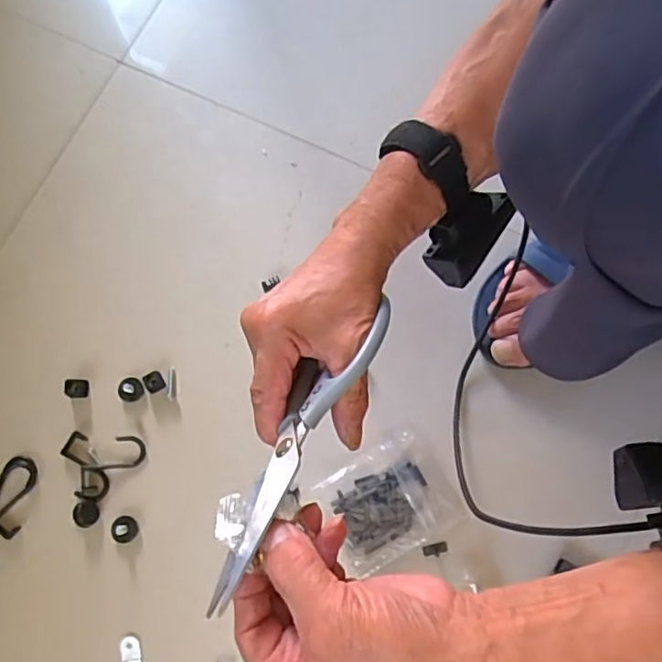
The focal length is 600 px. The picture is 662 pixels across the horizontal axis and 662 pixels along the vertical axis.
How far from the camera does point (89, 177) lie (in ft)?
1.82

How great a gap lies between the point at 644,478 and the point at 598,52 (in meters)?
0.20

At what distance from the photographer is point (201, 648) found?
46.9cm

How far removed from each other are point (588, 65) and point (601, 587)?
0.760 ft

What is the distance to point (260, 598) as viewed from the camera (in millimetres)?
301

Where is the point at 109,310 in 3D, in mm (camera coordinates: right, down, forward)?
(-197, -18, 532)

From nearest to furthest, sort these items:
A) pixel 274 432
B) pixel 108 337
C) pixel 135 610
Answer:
pixel 274 432
pixel 135 610
pixel 108 337

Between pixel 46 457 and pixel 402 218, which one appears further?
pixel 46 457

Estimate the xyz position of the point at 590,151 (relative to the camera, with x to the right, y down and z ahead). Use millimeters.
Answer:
(72, -50, 167)

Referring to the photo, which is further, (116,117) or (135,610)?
(116,117)

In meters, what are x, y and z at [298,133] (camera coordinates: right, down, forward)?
(-0.031, -0.189, 0.574)

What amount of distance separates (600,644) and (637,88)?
22.9 cm

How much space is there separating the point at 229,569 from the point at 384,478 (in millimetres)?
225

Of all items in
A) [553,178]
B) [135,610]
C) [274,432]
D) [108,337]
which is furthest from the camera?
[108,337]

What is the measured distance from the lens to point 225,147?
572 mm

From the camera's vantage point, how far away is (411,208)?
1.217ft

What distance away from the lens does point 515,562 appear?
1.616 ft

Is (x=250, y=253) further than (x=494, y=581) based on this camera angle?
Yes

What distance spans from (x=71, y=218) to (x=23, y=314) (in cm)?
9.9

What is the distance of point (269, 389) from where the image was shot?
346mm

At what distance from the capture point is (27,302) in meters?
0.52

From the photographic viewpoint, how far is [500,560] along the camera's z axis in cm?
49.4

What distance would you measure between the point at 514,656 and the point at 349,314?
0.19 meters
